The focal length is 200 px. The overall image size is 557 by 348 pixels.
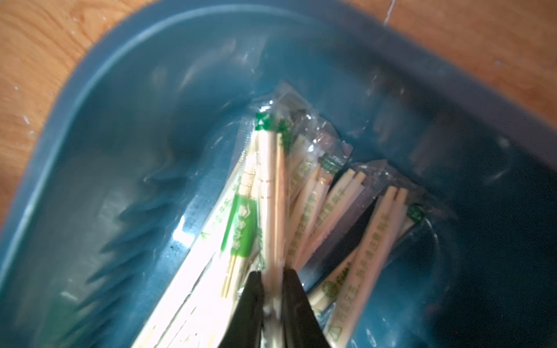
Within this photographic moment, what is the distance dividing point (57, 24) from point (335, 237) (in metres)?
0.20

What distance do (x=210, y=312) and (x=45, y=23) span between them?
185 millimetres

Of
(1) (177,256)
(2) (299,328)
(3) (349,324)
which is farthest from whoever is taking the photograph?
(1) (177,256)

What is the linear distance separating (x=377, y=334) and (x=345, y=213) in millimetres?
68

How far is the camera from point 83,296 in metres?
0.08

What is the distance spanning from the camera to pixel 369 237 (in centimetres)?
9.3

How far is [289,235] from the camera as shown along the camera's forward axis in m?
0.10

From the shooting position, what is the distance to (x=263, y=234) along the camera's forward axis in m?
0.08

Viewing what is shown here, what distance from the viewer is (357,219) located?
0.10 meters

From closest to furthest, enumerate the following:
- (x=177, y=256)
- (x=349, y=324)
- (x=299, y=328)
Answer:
(x=299, y=328), (x=349, y=324), (x=177, y=256)

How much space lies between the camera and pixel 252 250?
0.308 feet

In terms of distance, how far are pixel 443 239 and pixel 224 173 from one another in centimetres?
11.5

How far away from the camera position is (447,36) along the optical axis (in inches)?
3.66

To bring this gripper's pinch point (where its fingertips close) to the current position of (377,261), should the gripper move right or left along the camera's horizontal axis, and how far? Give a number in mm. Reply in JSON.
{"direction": "right", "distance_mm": 49}

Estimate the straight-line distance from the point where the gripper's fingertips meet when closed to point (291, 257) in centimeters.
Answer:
1.3

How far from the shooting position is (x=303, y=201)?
3.83 inches

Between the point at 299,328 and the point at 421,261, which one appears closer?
the point at 299,328

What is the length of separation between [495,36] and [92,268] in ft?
0.66

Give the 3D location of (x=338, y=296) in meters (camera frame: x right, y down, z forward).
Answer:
(0.033, 0.058, 0.096)

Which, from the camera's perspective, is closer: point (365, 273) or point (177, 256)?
point (365, 273)

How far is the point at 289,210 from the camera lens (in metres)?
0.10

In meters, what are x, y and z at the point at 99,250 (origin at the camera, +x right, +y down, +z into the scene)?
(-0.068, 0.030, 0.076)

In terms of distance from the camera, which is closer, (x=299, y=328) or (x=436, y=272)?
(x=299, y=328)

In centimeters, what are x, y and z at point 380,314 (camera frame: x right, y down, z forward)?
(5.9, 7.4, 10.6)

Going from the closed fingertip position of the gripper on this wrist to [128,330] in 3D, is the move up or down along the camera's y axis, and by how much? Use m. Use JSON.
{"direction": "down", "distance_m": 0.044}

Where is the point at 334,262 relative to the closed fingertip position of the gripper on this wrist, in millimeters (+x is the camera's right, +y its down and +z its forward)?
(32, -5, 7)

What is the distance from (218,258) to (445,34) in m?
0.15
